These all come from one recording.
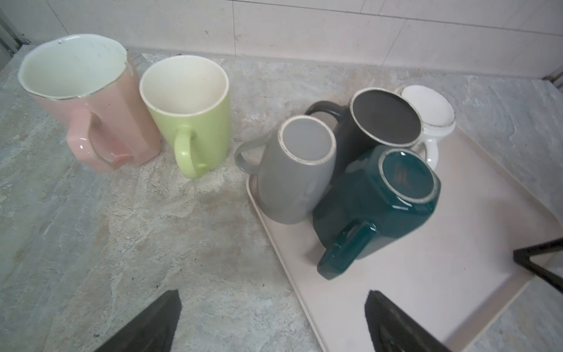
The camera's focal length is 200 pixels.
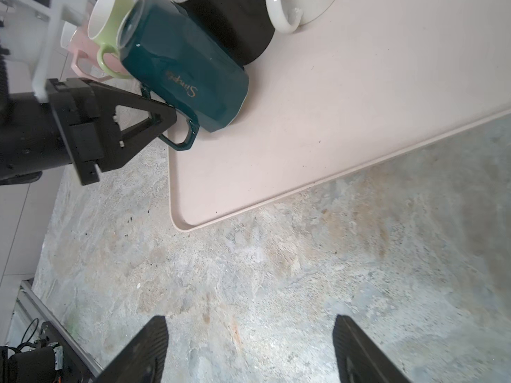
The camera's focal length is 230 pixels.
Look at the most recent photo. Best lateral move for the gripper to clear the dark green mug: right.
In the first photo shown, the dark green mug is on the right.
